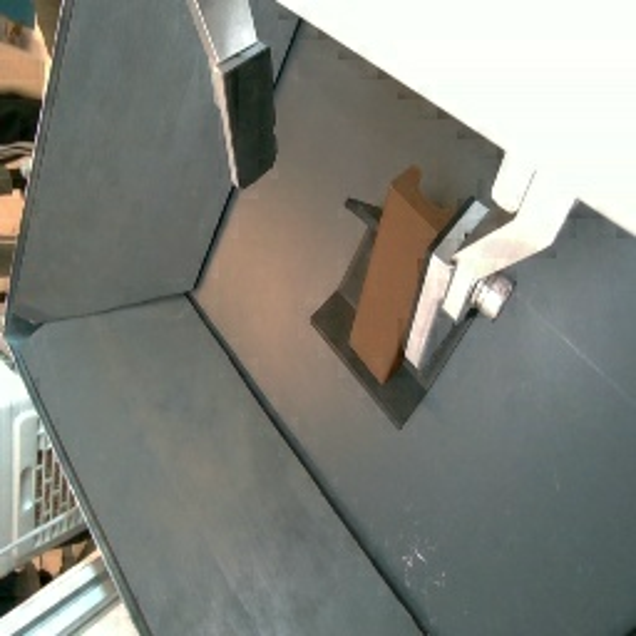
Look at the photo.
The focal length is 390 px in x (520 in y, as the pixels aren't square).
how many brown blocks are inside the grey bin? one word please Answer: one
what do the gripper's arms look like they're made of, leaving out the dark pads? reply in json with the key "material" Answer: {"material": "metal"}
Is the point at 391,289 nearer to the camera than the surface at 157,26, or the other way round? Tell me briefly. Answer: The point at 391,289 is the nearer one.
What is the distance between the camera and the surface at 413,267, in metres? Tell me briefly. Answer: It's roughly 0.272 meters from the lens.
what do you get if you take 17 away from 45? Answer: 45 minus 17 is 28.
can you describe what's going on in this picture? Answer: a gripper with two metal fingers is reaching into a dark grey tray or bin with sloping sides. near one finger there's a brown block standing on a dark, flat piece. some cluttered stuff is visible outside the bin along the left edge.
